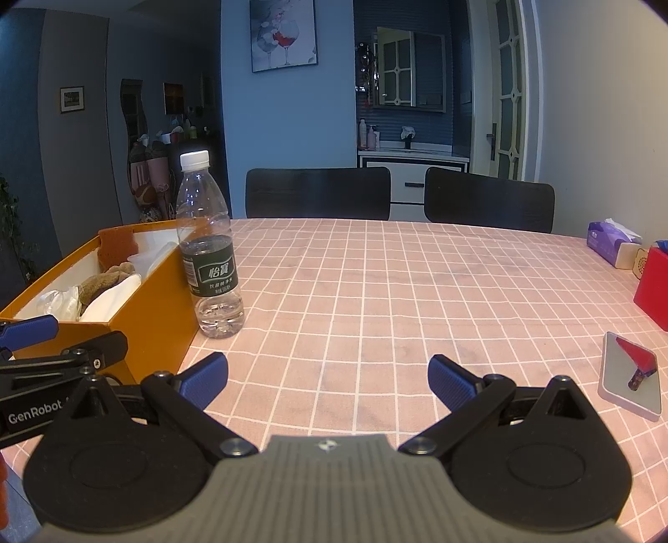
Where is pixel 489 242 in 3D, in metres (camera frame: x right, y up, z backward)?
(0.367, 0.088, -0.663)

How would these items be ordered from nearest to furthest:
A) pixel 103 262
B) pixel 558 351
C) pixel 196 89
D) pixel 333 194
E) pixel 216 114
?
pixel 558 351 → pixel 103 262 → pixel 333 194 → pixel 196 89 → pixel 216 114

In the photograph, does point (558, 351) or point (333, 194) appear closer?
point (558, 351)

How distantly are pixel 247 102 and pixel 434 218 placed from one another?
5.480ft

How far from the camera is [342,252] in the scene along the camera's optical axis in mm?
618

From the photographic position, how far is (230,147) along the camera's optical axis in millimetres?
2002

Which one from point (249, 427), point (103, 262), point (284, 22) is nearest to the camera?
point (249, 427)

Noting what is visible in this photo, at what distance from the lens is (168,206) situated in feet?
8.954

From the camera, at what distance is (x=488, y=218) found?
31.57 inches

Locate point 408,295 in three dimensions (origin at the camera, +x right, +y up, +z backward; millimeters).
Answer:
(116, -23, -464)

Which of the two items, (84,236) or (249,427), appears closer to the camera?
(249,427)

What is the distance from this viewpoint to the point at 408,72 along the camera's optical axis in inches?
82.18

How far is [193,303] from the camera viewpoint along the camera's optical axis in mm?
363

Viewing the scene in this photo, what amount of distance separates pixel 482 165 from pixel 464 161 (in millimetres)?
137

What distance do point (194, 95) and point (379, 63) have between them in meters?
2.510

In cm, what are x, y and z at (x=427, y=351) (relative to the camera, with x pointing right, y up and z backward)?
(11.1, -8.4, -34.7)

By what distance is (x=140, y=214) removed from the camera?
2.611 meters

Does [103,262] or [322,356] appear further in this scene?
[103,262]

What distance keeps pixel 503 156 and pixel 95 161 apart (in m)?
3.069

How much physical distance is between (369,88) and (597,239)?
2.147 m

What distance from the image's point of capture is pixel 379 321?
0.404m

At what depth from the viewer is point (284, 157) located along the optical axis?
6.562ft

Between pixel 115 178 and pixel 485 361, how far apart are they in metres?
3.026
